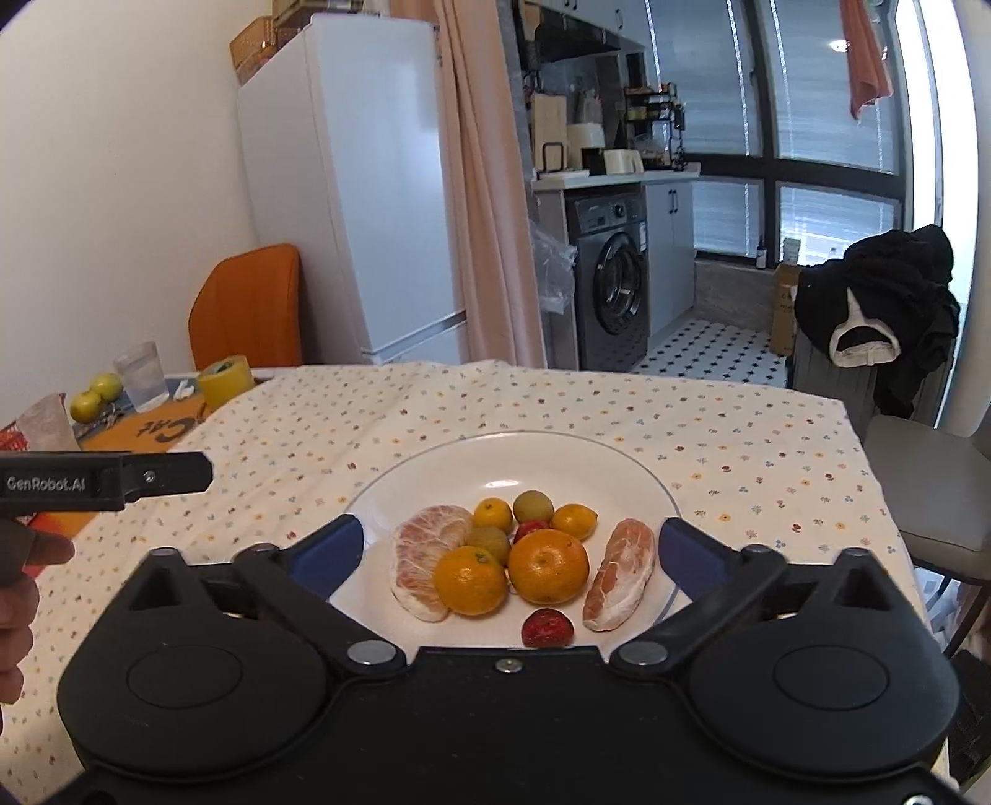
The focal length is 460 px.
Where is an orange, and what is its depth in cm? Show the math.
Pixel: (548, 566)
Opposite edges: (507, 566), (589, 566)
Apparent span = 589 - 507 = 82 px
Physical span ~ 4.4 cm
Depth = focal length * physical span / apparent span = 460 * 4.4 / 82 = 24.7 cm
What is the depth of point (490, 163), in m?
1.134
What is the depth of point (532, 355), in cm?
142.7
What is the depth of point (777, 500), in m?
0.288
